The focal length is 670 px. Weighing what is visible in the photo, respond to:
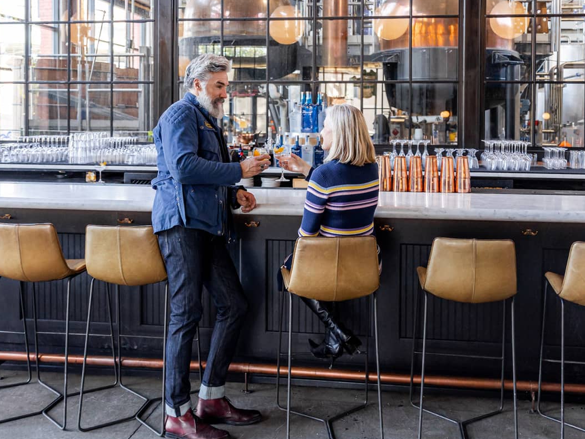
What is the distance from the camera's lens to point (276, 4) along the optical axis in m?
6.95

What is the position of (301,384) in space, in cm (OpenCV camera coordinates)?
(5, 90, 367)

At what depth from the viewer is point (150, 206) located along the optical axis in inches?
135

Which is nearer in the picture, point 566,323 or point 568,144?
point 566,323

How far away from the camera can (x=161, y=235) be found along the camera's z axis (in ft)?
9.87

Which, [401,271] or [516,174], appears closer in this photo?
[401,271]

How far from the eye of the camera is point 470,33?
22.2ft

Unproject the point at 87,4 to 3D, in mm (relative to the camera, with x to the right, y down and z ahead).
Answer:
(-2364, -2475, 7622)

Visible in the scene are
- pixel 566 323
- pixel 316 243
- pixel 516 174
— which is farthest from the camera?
pixel 516 174

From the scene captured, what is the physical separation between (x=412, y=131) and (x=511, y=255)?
4.35 metres

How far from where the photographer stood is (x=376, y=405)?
3421 millimetres

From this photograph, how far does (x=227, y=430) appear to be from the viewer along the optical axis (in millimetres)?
3120

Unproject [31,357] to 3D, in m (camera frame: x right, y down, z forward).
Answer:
(-1.50, 0.79, 3.83)

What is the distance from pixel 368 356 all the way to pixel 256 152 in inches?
84.1

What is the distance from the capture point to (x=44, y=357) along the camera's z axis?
12.3 ft

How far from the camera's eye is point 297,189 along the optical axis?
456 cm

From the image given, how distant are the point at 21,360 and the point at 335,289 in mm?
2048

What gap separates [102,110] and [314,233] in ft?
17.3

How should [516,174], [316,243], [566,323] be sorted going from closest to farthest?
[316,243] → [566,323] → [516,174]

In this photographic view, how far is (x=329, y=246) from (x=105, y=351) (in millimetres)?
1676

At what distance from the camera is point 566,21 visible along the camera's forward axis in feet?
36.7

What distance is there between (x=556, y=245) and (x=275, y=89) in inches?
173

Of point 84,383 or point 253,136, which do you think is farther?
point 253,136
